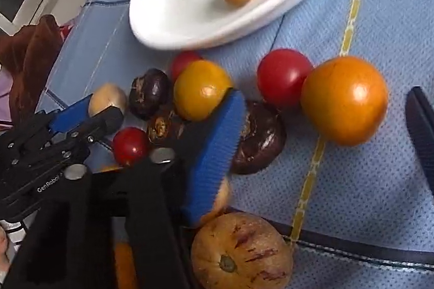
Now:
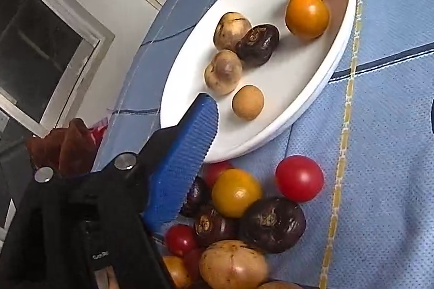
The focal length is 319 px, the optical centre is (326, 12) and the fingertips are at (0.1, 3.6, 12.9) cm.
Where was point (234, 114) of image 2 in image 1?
out of view
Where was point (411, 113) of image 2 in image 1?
[433, 18]
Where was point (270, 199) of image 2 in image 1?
[246, 103]
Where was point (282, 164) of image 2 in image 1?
[266, 59]
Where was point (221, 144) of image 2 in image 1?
[195, 33]
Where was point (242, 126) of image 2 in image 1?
[228, 13]
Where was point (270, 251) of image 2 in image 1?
[236, 171]
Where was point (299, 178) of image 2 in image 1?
[285, 76]
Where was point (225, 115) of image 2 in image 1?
[208, 0]
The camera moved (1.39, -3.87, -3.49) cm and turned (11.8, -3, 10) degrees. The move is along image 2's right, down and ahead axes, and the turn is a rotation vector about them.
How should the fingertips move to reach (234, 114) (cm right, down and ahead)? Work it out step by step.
In image 1: out of view, so can't triangulate
Depth ~ 27.6 cm
Right of the camera ~ -8.4 cm
Down from the camera ~ 9.4 cm
From the fingertips = (right, down, depth) - fingertips = (-8.4, 9.4, 27.6) - (0.1, 3.6, 12.9) = (-8.5, 5.8, 14.7) cm
Would closing now pinch that exact spot? no
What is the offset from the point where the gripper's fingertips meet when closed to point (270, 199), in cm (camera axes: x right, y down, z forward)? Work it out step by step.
In image 1: (246, 103)
Lens distortion: too large to triangulate
Depth ~ 18.0 cm
Right of the camera ~ -3.6 cm
Down from the camera ~ 12.2 cm
From the fingertips = (right, down, depth) - fingertips = (-3.6, 12.2, 18.0) - (0.1, 3.6, 12.9) = (-3.7, 8.6, 5.1) cm
Would closing now pinch that exact spot? no
